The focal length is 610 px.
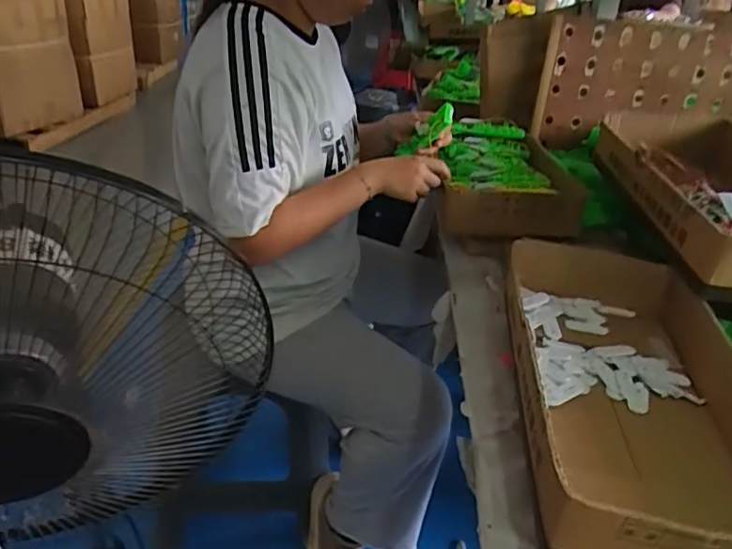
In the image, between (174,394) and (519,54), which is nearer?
(174,394)

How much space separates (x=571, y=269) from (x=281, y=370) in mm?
459

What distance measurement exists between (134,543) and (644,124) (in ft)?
3.464

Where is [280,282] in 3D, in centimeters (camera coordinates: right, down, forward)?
(-13.6, 1.3, 96.3)

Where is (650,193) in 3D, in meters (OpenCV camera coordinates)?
(0.394, -0.112, 0.840)

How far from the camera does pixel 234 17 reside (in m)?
0.869

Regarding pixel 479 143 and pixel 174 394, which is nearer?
pixel 174 394

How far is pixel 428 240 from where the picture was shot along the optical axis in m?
1.417

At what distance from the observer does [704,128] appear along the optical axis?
100.7 centimetres

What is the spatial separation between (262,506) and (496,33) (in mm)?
1138

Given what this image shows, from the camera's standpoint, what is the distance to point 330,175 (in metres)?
0.954

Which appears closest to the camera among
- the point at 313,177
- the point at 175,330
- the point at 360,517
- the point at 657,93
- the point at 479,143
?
the point at 175,330

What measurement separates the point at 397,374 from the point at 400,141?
17.33 inches

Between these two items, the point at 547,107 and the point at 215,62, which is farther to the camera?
the point at 547,107

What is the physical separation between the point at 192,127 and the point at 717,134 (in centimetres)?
83.7

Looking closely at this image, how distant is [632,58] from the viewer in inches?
52.06

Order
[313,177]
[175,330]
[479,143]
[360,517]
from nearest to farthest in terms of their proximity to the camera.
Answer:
[175,330] < [313,177] < [360,517] < [479,143]

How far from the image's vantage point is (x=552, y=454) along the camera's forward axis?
45.7 cm

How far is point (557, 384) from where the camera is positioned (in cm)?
63.3

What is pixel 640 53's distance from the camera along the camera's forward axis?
1.316 meters

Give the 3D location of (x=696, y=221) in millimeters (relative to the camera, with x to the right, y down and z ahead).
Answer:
(392, -63, 720)

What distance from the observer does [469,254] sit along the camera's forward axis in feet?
3.165

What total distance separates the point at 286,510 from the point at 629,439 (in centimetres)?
83.0
